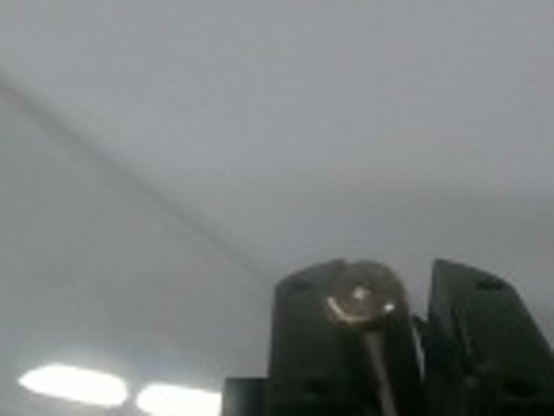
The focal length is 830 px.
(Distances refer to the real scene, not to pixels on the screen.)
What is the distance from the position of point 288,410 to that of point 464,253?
0.240 ft

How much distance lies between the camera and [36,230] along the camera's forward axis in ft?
0.561

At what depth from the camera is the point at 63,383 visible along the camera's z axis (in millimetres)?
148

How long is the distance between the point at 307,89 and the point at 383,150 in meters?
0.024

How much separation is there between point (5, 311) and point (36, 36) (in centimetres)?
7.7

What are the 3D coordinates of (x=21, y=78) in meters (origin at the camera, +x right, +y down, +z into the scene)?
(-0.060, -0.030, 0.200)

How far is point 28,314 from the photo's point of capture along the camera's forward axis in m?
0.159

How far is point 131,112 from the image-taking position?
0.183 metres

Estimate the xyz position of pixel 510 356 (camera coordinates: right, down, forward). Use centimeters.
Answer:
(2.3, 1.5, 8.0)

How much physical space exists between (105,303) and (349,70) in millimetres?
68

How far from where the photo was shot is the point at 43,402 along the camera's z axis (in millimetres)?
147

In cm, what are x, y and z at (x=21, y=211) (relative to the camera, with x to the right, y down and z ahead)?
(-5.3, 0.1, 17.5)

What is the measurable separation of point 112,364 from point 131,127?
2.20 inches

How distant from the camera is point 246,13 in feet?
0.630

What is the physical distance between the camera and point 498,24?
0.557 feet

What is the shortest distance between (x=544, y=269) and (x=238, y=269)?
0.054m

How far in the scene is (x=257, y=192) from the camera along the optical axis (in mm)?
161

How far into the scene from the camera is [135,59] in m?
0.193
